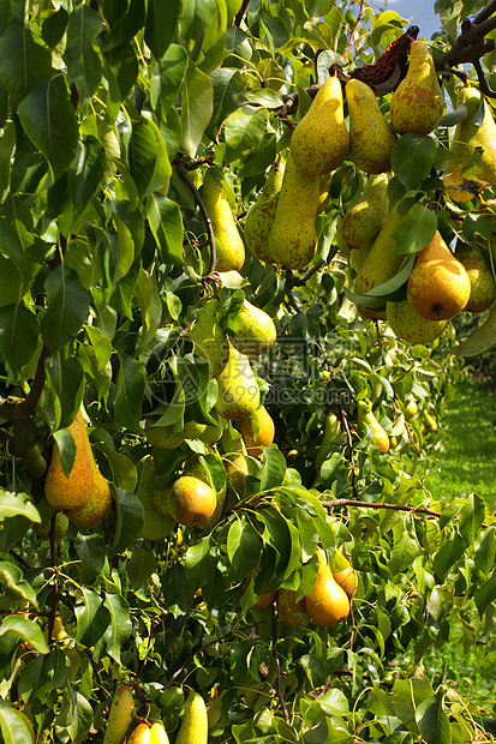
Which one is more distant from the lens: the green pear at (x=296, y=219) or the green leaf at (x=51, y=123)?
That would be the green pear.
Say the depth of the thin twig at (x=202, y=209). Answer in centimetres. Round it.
About 108 centimetres.
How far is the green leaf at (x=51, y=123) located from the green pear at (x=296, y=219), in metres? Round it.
roughly 0.42 metres
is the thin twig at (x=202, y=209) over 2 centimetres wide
No.
